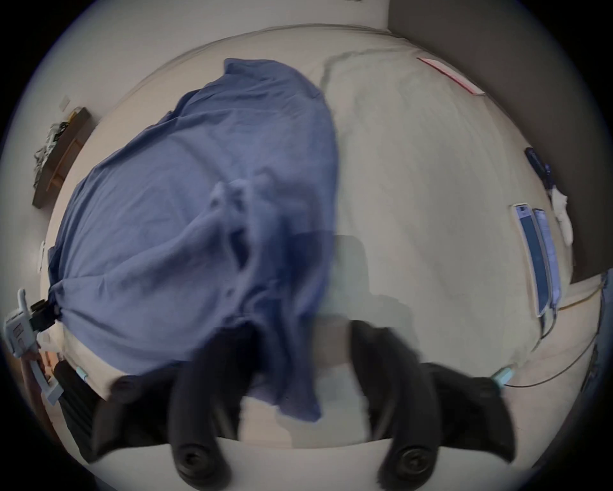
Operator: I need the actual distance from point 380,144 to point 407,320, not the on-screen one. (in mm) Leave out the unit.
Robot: 158
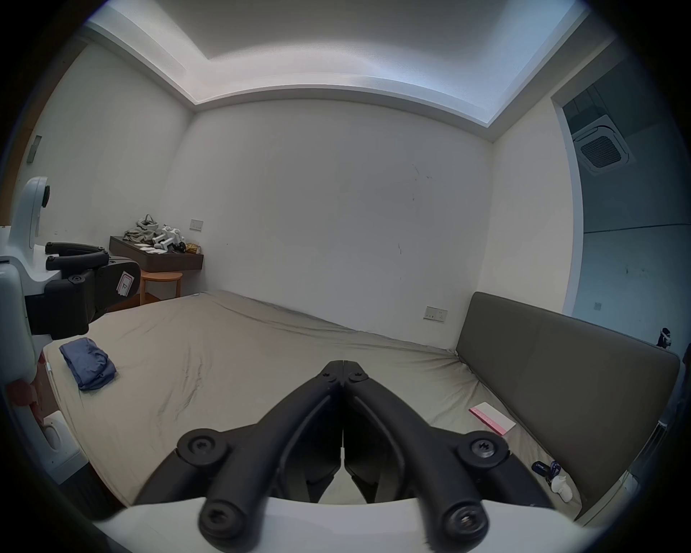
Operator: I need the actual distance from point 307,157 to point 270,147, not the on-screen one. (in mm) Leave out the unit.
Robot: 371
